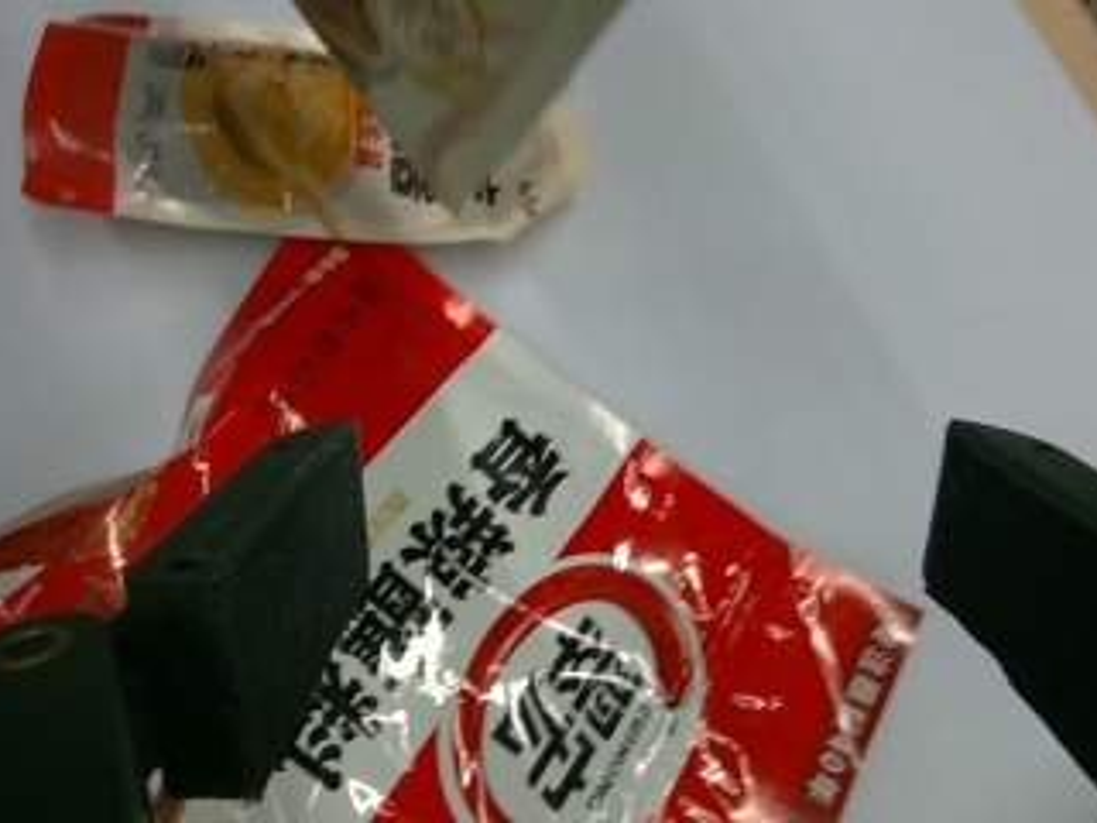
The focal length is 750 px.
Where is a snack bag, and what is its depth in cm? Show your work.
Pixel: (200, 128)
Endpoints: (25, 106), (581, 162)
Apparent size = sqrt((581 - 25)**2 + (162 - 106)**2) = 559 px
Real size ~ 16.0 cm
Distance from the camera = focal length * real size / apparent size = 750 * 16.0 / 559 = 21.5 cm
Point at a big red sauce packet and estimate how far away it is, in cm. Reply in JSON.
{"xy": [611, 660], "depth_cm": 21.0}
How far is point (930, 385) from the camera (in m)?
0.28
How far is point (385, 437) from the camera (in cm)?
20.4
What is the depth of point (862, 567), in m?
0.25
